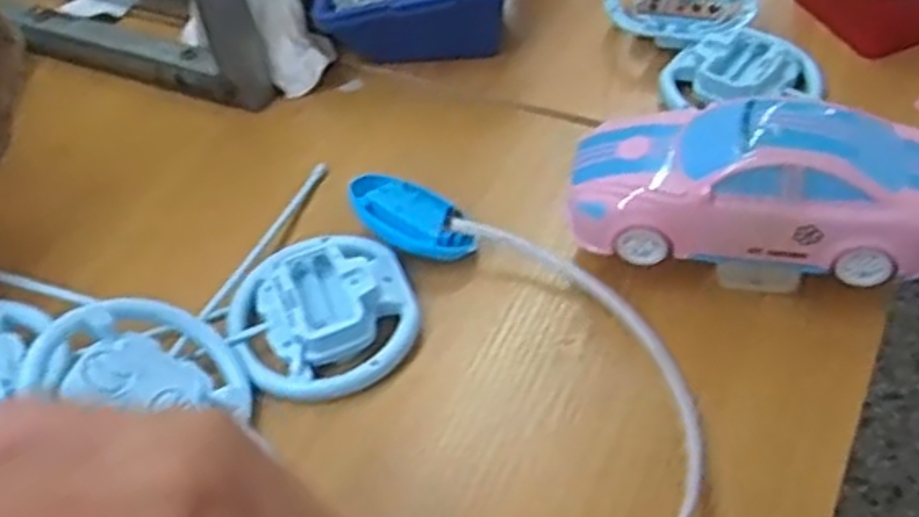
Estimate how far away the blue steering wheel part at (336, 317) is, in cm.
53.0
